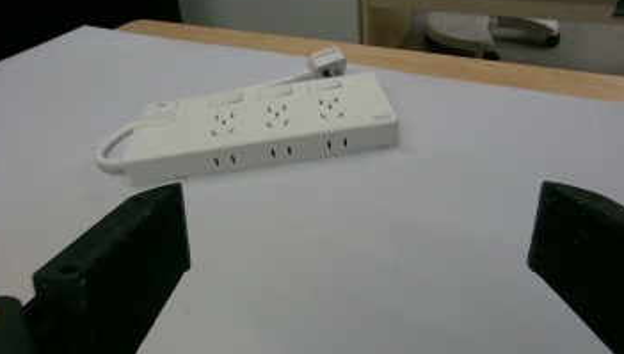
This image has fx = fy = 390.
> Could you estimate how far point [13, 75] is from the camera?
roughly 51.2 cm
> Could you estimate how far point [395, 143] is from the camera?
roughly 30.5 cm
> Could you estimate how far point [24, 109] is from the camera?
roughly 43.3 cm
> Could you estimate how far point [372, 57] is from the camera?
roughly 48.7 cm
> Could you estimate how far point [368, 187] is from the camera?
roughly 27.6 cm
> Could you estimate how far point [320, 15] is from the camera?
roughly 156.1 cm
